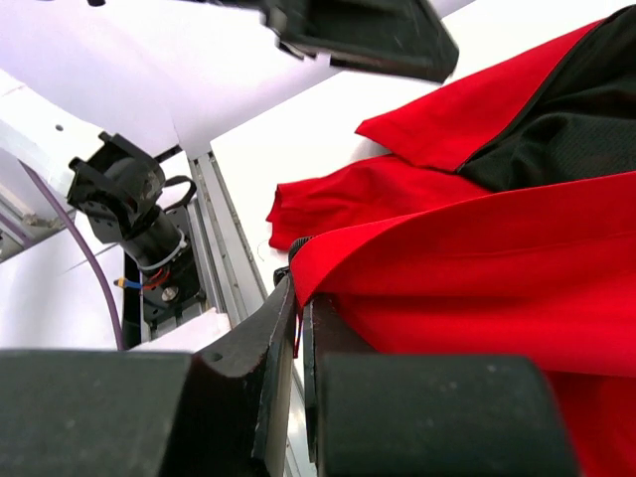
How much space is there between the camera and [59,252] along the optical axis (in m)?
0.611

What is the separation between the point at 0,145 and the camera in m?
0.355

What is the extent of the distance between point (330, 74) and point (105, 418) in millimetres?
797

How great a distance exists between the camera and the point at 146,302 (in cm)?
43.3

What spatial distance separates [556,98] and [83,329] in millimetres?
568

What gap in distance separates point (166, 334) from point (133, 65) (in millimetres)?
470

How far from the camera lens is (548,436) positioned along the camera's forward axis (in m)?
0.031

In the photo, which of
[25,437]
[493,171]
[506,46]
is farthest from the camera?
[506,46]

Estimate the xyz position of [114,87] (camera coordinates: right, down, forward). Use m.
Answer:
(-0.334, -0.257, 0.632)

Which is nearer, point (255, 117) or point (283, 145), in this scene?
point (283, 145)

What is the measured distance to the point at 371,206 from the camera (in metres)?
0.396

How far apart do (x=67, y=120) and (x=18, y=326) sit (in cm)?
30.2

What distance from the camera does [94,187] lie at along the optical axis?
36.7 cm

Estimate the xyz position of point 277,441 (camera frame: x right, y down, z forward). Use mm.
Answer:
(-7, 34, 66)

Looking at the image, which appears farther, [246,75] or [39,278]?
[246,75]

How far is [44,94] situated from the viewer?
0.602 metres

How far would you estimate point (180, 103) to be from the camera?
0.681 metres
